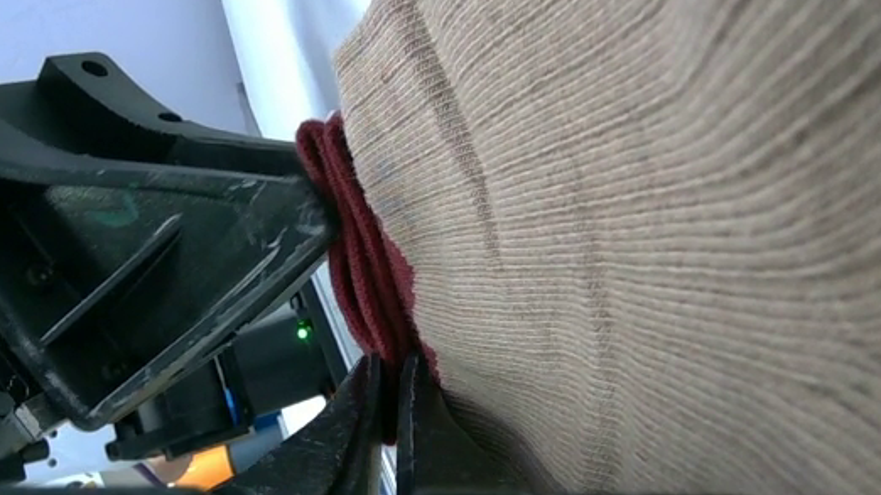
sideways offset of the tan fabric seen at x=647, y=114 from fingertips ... 2.7 cm to the right
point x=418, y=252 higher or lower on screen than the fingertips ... higher
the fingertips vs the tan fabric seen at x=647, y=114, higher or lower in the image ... lower
